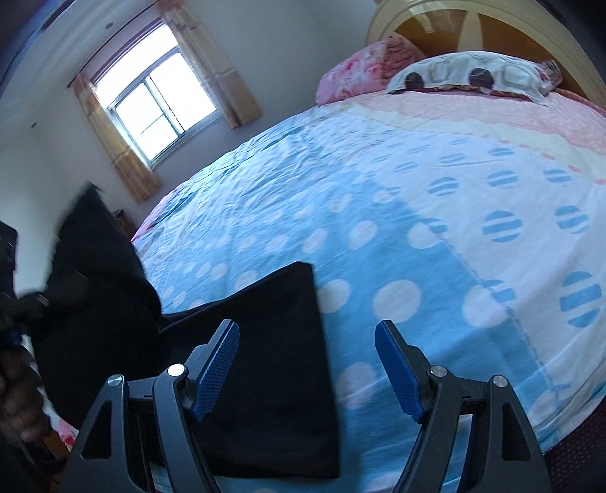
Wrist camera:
Looking at this photo, is the spot @ (273, 341) farther from the camera than the spot at pixel (239, 226)? -> No.
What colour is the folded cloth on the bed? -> The folded cloth is black.
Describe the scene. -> A bedroom is seen at a tilt, with a large bed covered in patterned bedding and pillows by a curved headboard. A piece of dark fabric lies on the near side of the bed, with gripper jaws in front of it. A bright window with curtains is in the background.
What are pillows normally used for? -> They are normally used to support the head while resting or sleeping.
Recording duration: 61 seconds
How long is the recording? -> 61 seconds.
